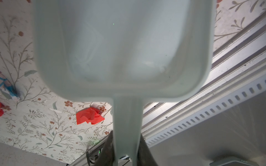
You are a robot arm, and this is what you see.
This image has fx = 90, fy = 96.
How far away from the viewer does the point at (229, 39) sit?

12.9 cm.

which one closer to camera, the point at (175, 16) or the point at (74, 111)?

The point at (175, 16).

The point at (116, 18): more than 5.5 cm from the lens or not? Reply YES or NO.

YES.

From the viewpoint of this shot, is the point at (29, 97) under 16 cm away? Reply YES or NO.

NO.

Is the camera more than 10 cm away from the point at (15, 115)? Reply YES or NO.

YES.

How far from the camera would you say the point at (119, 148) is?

7.3 cm.

